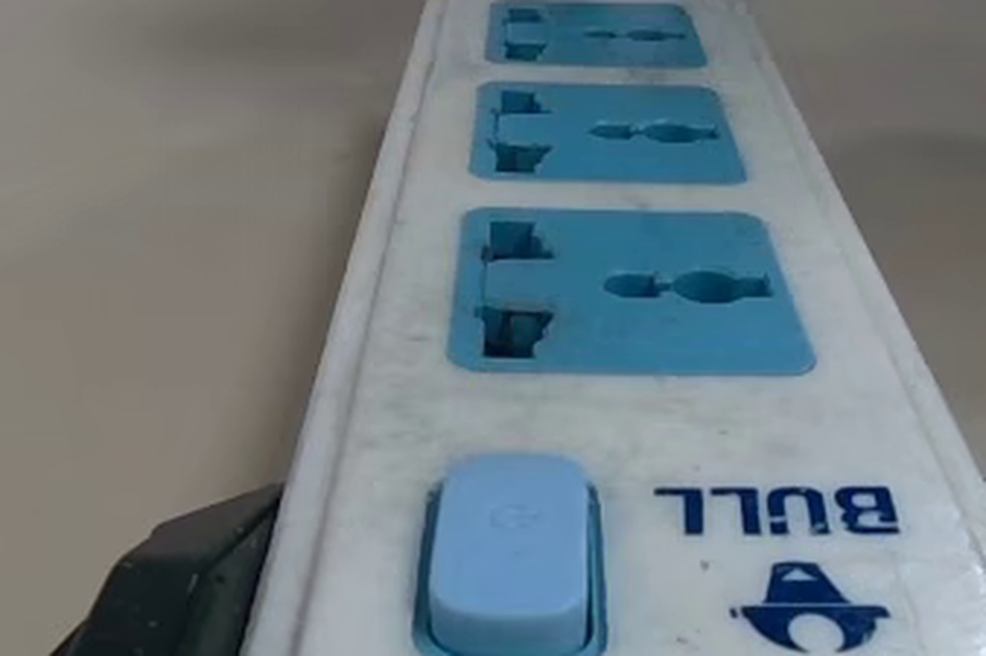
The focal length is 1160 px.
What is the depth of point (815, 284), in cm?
11.6
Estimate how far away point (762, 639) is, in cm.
7.7
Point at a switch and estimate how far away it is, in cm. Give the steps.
Pixel: (509, 549)
Edges: (430, 559), (590, 559)
Size in the image = 590 - 430 = 160 px
Physical size ≈ 1.1 cm
Depth = focal length × physical size / size in the image = 1160 × 1.1 / 160 = 8.0 cm
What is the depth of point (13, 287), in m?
0.174
